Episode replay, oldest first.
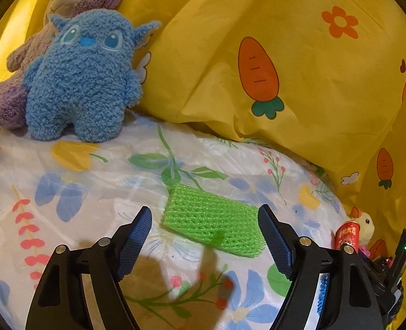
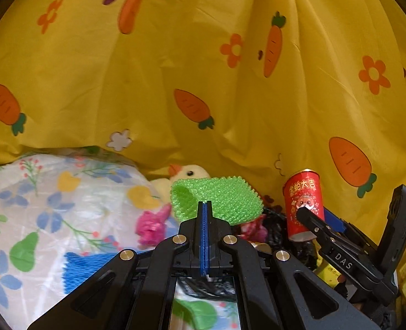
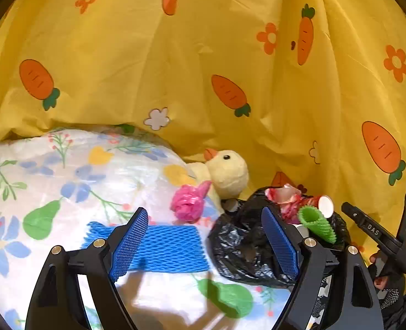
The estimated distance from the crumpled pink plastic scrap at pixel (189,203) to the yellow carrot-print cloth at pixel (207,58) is 0.392 metres.
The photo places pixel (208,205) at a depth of 0.334 metres.
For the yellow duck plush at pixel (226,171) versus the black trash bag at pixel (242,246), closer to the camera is the black trash bag.
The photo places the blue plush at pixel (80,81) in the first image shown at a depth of 0.144 metres.
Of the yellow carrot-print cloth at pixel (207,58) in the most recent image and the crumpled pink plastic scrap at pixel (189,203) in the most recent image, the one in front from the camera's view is the crumpled pink plastic scrap.
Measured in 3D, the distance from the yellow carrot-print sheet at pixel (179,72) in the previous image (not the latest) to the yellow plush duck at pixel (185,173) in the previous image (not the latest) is 0.283 metres.
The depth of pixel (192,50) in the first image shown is 0.177 metres.
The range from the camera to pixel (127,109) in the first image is 0.269 metres.
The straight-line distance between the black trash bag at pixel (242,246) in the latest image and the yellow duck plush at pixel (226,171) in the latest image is 0.232 metres.
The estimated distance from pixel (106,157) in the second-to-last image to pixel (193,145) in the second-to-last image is 0.296 metres.
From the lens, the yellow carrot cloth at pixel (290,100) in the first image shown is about 0.285 metres away.
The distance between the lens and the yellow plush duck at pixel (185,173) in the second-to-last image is 0.475 metres.
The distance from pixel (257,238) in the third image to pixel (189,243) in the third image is 0.101 metres.
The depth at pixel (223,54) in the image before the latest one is 0.327 metres.
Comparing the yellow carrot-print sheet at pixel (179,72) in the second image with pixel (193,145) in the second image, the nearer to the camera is the yellow carrot-print sheet at pixel (179,72) in the second image.
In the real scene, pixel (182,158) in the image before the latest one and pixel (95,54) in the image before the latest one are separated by 0.451 metres, point to point.
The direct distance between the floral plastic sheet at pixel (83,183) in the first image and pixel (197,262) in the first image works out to 0.152 metres.
